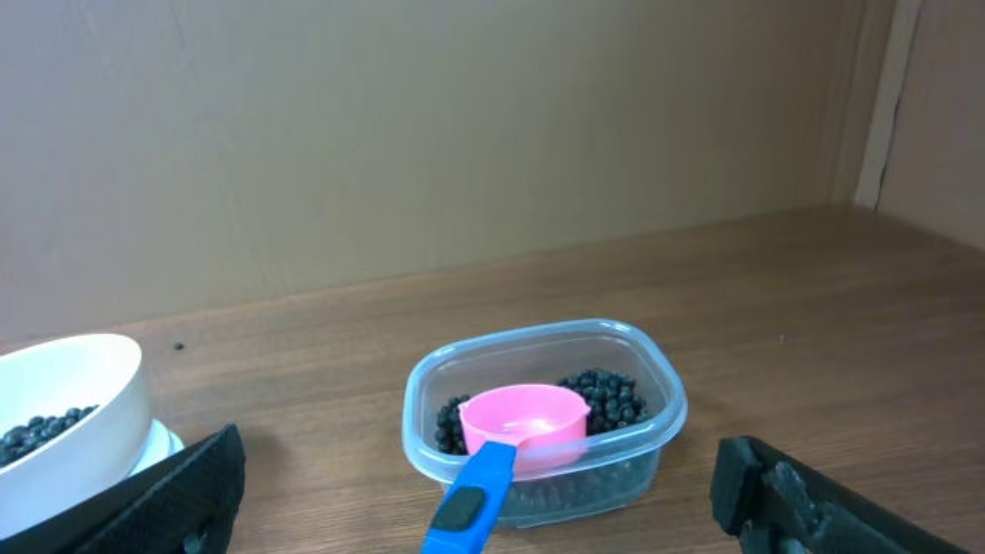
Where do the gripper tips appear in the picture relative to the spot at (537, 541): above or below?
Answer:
Above
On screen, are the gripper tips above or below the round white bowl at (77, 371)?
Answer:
Below
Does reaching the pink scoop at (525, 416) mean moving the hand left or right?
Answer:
Right
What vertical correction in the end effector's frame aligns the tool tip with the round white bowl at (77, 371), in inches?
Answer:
6.1 inches down
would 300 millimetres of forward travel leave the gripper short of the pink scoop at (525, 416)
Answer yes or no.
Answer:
No
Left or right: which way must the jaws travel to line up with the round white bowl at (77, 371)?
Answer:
Left
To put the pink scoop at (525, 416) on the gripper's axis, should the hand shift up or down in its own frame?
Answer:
Down
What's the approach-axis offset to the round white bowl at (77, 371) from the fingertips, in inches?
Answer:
Approximately 9.5 inches
